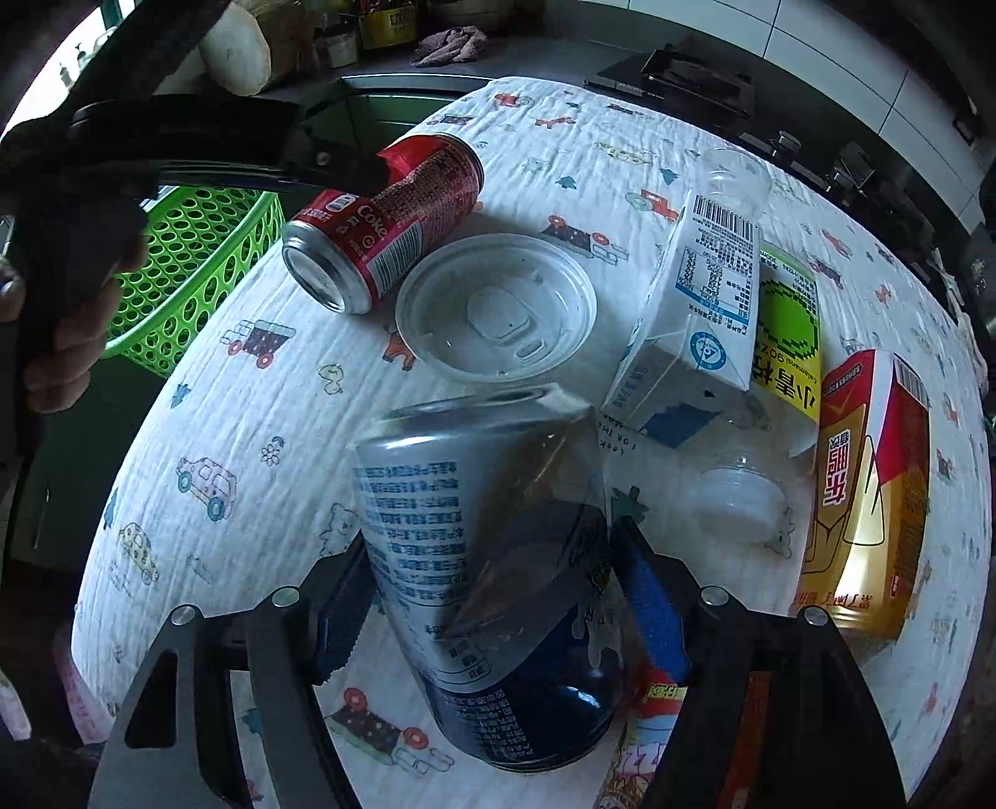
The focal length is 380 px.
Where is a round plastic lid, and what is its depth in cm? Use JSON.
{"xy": [496, 307], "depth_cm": 19.2}
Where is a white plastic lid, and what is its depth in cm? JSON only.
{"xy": [734, 504], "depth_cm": 12.0}
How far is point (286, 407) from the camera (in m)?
0.175
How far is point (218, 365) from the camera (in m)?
0.187
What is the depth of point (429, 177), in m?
0.162
